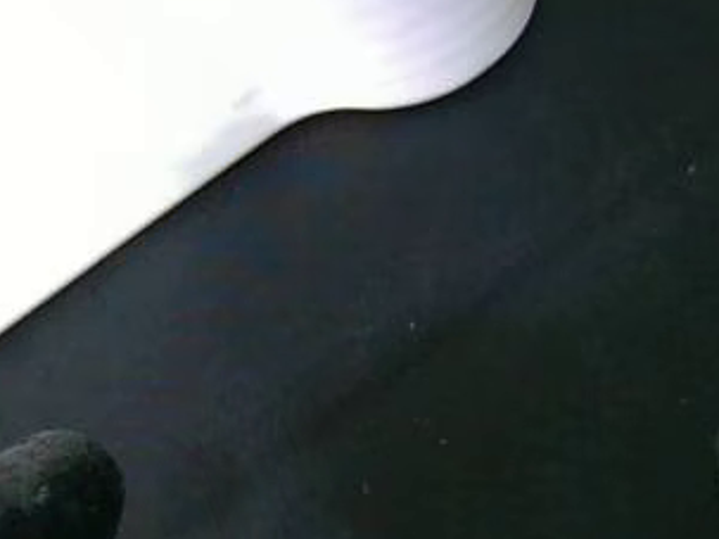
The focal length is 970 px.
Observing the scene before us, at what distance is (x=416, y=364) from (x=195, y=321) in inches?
1.75

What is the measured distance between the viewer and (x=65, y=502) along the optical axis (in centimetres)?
8.4

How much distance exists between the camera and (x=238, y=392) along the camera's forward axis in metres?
0.174

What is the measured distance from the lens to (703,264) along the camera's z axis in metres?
0.160

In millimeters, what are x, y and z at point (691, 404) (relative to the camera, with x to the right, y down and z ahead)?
(52, 21, 150)

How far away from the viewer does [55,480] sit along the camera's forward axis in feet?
0.279

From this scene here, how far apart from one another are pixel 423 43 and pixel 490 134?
21 mm

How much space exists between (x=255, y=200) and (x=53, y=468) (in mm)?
111

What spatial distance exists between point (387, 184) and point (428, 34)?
29 millimetres

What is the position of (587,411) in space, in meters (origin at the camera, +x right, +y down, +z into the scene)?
(0.037, 0.023, 0.154)

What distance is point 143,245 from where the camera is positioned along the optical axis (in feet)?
0.643

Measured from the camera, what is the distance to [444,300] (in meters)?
0.171

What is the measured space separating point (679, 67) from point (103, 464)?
13.0cm

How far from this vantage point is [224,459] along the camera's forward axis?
16.9cm

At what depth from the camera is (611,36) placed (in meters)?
0.186

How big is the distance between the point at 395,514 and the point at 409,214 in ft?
0.184

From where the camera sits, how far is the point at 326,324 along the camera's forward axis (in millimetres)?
175

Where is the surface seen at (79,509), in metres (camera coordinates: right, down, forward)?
(-0.025, 0.022, 0.087)
